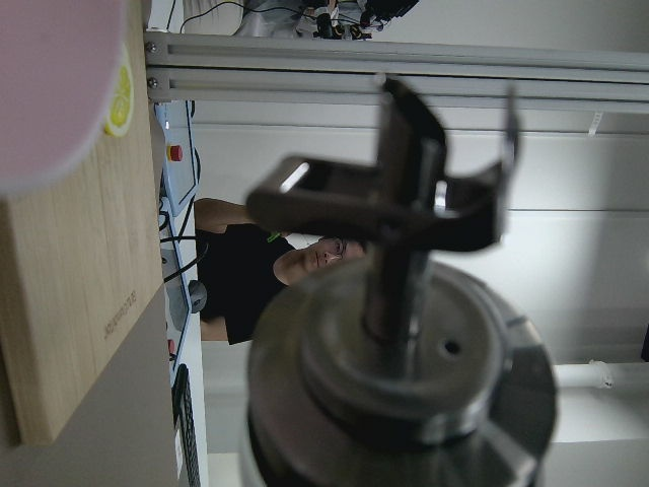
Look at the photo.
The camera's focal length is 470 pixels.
Q: Give the depth of point x=431, y=346 relative to the camera.
a: 63 centimetres b: 30 centimetres c: 15 centimetres d: 7 centimetres
A: c
Q: which is deeper the cup at x=50, y=91 or point x=5, y=231
a: point x=5, y=231 b: the cup at x=50, y=91
A: a
Q: What depth does the camera see point x=43, y=67 at?
a: 4 centimetres b: 6 centimetres
A: b
Q: Can you see whether point x=63, y=380 or point x=287, y=55 is farther from the camera?
a: point x=287, y=55 b: point x=63, y=380
A: a
Q: Compute the depth of point x=422, y=419 in camera coordinates.
a: 37 centimetres b: 22 centimetres c: 13 centimetres d: 7 centimetres
A: c
